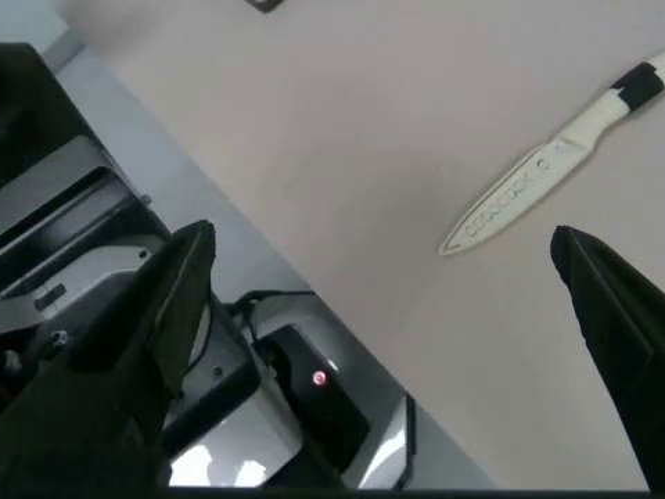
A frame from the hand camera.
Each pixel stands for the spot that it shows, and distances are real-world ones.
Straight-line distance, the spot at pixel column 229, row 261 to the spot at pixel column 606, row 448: 1235 millimetres.
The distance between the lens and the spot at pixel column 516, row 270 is 287 millimetres.
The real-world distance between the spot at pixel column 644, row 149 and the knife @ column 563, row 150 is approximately 51 millimetres.
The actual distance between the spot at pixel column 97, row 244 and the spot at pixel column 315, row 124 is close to 234 millimetres.
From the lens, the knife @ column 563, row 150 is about 296 millimetres away.
